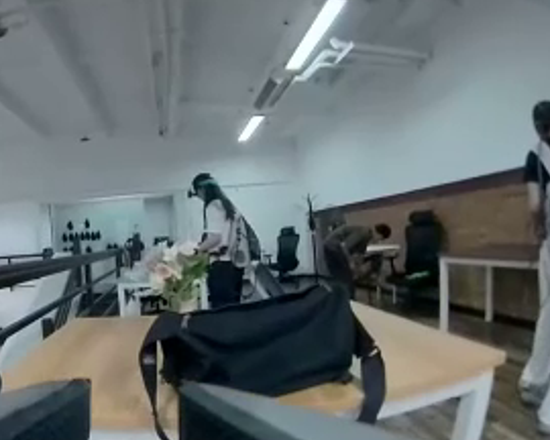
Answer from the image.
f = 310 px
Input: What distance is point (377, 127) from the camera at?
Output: That's 445.5 cm.
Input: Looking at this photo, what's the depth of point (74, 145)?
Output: 496.3 cm from the camera.
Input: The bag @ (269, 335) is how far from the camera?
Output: The bag @ (269, 335) sits about 59.4 cm away.
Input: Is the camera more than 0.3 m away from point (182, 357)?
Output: Yep
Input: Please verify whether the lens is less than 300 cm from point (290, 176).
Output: Nope
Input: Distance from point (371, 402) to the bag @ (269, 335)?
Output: Best guess: 23.0 cm.
